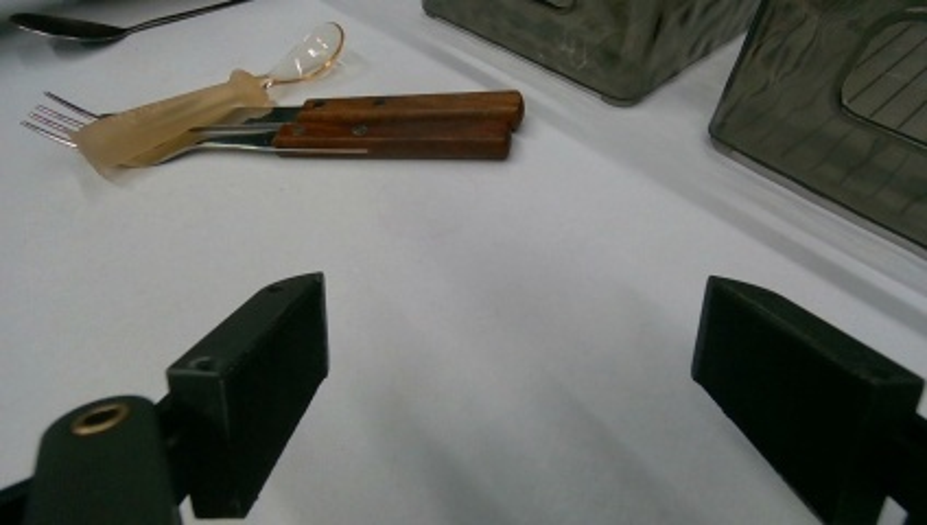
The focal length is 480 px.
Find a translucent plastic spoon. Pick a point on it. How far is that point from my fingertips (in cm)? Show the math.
Where the fingertips would meet: at (500, 290), depth ≈ 11.2 cm
Translucent plastic spoon: at (145, 127), depth ≈ 19.9 cm
Forward = object depth - fingertip depth = 19.9 - 11.2 = 8.7 cm
Right of the fingertips ≈ -14.2 cm
Down from the fingertips ≈ -6.3 cm
Distance = √(forward² + right² + down²) = √(8.7² + (-14.2)² + (-6.3)²) = 17.8 cm
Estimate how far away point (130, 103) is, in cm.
24.0
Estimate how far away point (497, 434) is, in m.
0.12
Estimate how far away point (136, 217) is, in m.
0.19
